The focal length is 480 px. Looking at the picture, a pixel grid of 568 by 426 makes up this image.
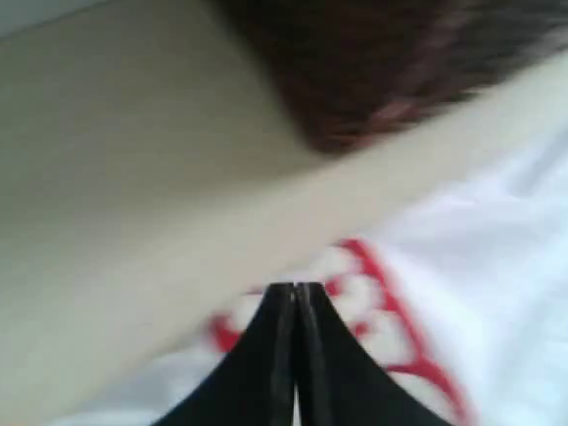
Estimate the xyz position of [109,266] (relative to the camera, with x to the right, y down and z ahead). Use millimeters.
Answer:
(-97, 30, 271)

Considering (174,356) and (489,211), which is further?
(489,211)

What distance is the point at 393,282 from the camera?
0.283 metres

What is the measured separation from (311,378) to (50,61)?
0.331m

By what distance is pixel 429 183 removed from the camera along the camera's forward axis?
31.7cm

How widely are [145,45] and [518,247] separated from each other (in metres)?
0.289

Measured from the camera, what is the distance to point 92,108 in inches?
12.54

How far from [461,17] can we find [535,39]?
126 mm

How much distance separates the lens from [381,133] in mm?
314

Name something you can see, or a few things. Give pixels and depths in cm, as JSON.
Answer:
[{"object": "letters", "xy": [382, 301], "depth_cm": 27.7}]

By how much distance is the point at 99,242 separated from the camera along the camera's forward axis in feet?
0.910

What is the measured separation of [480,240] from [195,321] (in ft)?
0.586

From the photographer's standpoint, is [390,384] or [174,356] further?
[174,356]

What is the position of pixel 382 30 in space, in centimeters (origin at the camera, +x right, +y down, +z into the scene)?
(4.6, -8.4, 22.0)

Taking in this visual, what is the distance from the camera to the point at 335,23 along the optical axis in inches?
9.43

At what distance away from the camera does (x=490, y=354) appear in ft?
0.884

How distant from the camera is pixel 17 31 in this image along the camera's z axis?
13.08 inches
